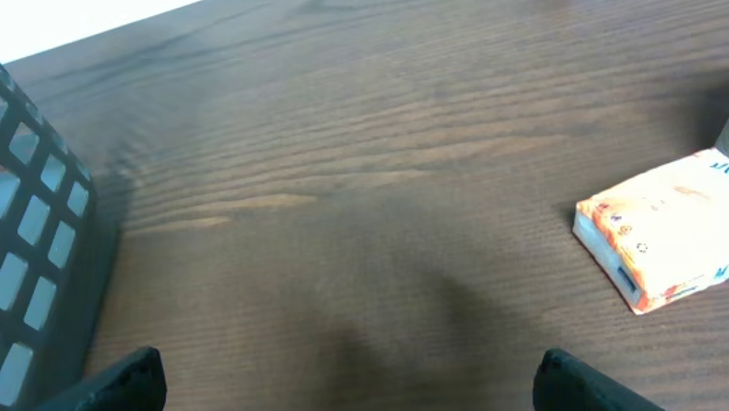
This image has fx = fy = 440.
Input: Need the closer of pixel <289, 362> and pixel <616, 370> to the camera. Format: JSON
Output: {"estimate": "pixel <616, 370>"}
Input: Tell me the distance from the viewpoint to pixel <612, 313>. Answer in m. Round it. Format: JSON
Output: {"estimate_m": 0.21}
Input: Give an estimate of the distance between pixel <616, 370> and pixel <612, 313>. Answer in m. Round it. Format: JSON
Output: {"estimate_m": 0.03}
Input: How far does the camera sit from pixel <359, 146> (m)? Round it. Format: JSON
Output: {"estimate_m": 0.31}
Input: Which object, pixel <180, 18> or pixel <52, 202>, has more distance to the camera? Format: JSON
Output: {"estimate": "pixel <180, 18>"}
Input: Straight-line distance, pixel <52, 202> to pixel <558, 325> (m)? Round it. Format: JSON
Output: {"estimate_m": 0.27}
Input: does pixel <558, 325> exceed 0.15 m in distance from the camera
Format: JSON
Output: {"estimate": true}
